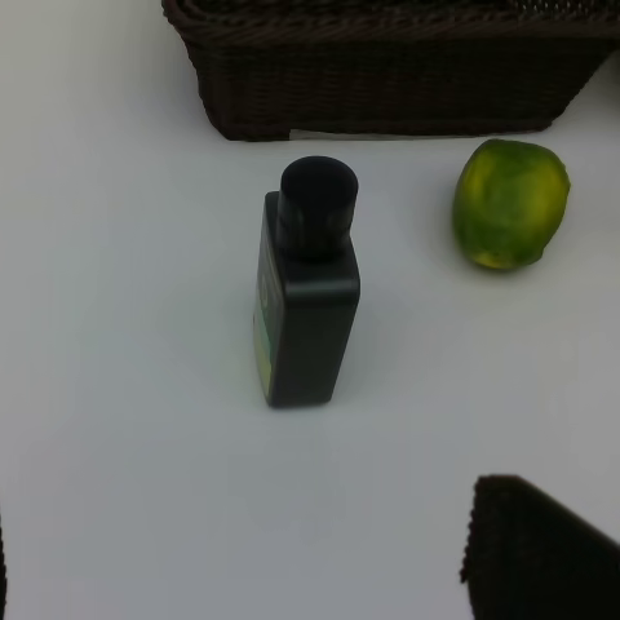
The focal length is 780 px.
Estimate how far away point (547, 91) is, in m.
0.498
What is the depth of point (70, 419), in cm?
40.7
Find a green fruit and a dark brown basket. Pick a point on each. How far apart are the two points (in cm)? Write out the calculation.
Green fruit: at (512, 187), depth ≈ 43.5 cm
Dark brown basket: at (401, 67), depth ≈ 47.4 cm
Difference across the image ≈ 9.4 cm
Depth difference = 47.4 − 43.5 = 3.9 cm
Distance = √(difference across the image² + depth difference²) = √(9.4² + 3.9²) = 10.2 cm
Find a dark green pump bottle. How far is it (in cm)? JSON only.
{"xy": [308, 284], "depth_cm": 33.4}
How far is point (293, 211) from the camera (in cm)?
31.9
